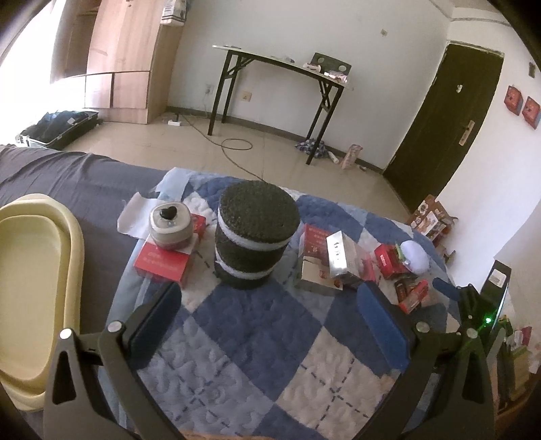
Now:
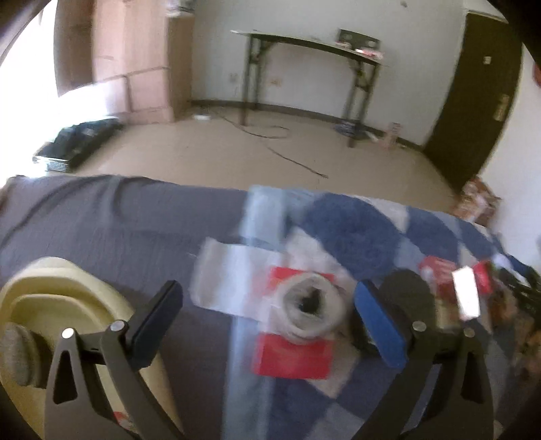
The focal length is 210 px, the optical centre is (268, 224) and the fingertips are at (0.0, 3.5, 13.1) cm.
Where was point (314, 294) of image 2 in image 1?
[172, 209]
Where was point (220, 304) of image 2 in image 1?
[132, 231]
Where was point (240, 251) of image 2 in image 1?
[153, 202]
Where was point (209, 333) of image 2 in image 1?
[120, 248]
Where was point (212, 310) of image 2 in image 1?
[126, 235]
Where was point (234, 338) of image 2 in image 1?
[133, 251]
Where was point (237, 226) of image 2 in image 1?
[155, 187]
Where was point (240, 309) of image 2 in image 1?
[142, 234]
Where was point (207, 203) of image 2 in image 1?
[143, 174]
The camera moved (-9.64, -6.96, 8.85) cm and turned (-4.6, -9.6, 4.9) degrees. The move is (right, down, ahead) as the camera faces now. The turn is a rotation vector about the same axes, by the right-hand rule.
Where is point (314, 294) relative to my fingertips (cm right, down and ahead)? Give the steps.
Same point in image 1: (172, 209)
Lens distortion: too large to triangulate
Depth by eye ~ 13.4 cm
Right of the camera ~ 3.1 cm
Down from the camera ~ 4.7 cm
From the fingertips = (right, down, depth) - fingertips = (3.1, 4.7, 13.4) - (0.0, 3.5, 13.1) = (3.1, 1.2, 0.3) cm
Between the fingers? maybe
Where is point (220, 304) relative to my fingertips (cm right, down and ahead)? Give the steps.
Same point in image 1: (132, 231)
Lens distortion: significant, but it mostly cancels in the depth
Corrected for the turn = (132, 231) rotated by (4.6, 9.6, -4.9) degrees = (178, 223)
Shift in y = 223 - 304 = -81 px
Pixels from centre = 223 - 224 = -1 px
Depth = (focal length * move down - pixels from centre * move ahead) / shift = (210 * (-6.96) - (-1) * 8.85) / (-81) = (-1461.6 - (-8.85)) / (-81) = -1452.75 / (-81) = 17.9 cm
Right of the camera ~ -4.5 cm
Down from the camera ~ 7.3 cm
From the fingertips = (right, down, depth) - fingertips = (-4.5, 7.3, 17.9) - (0.0, 3.5, 13.1) = (-4.5, 3.8, 4.8) cm
Between the fingers? no
